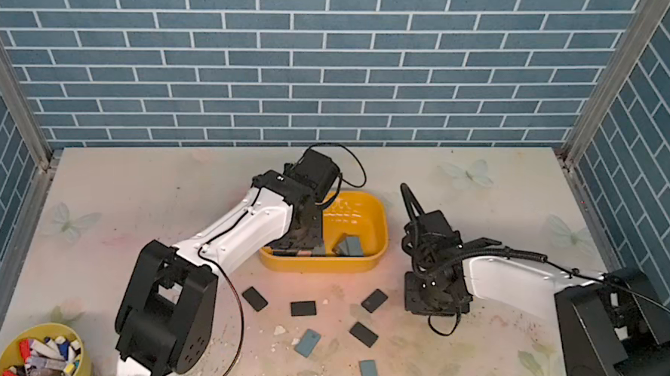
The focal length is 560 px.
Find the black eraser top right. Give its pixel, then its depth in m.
(377, 298), 1.000 m
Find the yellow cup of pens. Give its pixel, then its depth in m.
(44, 371), 0.807 m
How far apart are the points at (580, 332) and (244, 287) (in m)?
0.61
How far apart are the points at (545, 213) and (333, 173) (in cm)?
54.5
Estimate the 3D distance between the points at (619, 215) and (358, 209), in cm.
52.6
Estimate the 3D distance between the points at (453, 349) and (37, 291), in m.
0.75
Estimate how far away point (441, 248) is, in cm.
80.2
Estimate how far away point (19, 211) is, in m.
1.19
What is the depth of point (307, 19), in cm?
101.1
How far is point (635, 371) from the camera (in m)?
0.51
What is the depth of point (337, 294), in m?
1.01
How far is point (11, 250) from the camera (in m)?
1.13
